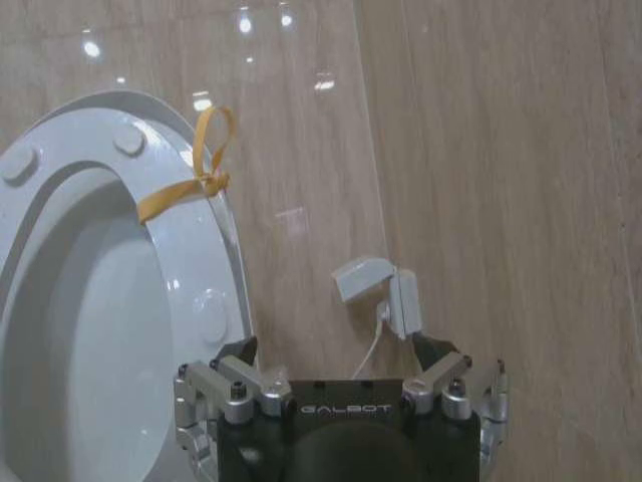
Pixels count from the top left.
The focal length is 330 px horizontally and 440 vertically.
Measure pixel column 485, row 51 to pixel column 576, row 197, straight line.
a. 3.0 inches b. 6.5 inches c. 2.1 inches d. 4.4 inches
Answer: b. 6.5 inches
how far away is pixel column 576, row 197 from the camera in this shot
a. 10.8 inches b. 1.9 inches c. 6.0 inches d. 3.4 inches
Answer: a. 10.8 inches
Range to pixel column 485, row 51?
a. 14.4 inches b. 7.1 inches c. 10.1 inches d. 20.5 inches
Answer: a. 14.4 inches
depth from camera for pixel column 135, row 339
a. 33.0 inches b. 63.0 inches c. 17.3 inches d. 9.1 inches
Answer: c. 17.3 inches
How much more distant than pixel column 607, row 272 is pixel column 545, row 168?
a. 1.9 inches b. 1.0 inches
Answer: a. 1.9 inches
What depth would a depth sensor at the camera report for pixel column 534, row 92?
a. 12.0 inches b. 8.4 inches
Answer: a. 12.0 inches
Depth estimate for pixel column 158, row 226, please.
a. 14.9 inches b. 29.5 inches
Answer: a. 14.9 inches
